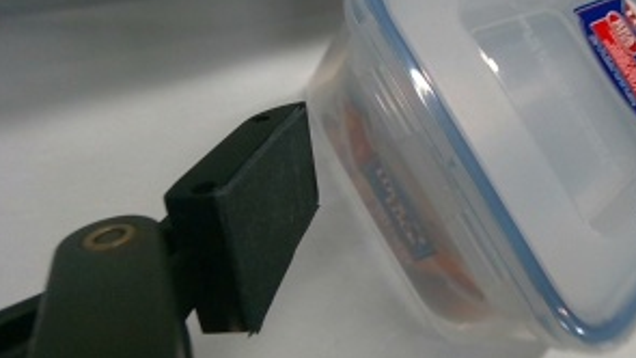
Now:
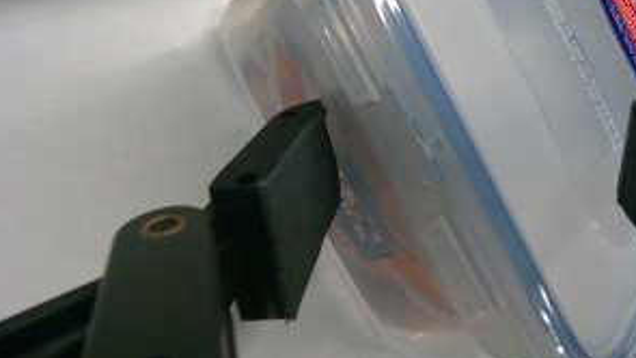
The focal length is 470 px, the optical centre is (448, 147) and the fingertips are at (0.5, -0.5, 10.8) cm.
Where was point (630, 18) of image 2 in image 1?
[622, 58]
